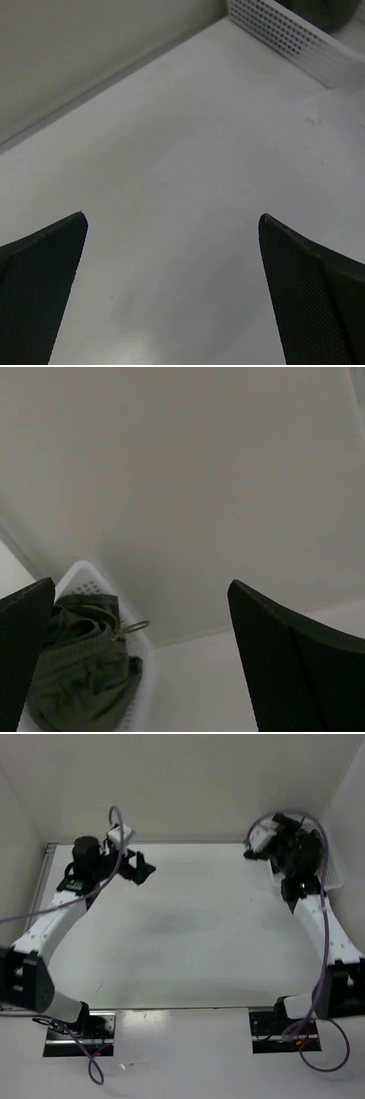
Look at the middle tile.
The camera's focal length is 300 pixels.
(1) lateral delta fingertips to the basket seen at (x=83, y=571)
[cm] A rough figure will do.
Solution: Left 11 centimetres
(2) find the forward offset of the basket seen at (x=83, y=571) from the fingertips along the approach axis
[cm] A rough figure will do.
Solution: 22 centimetres
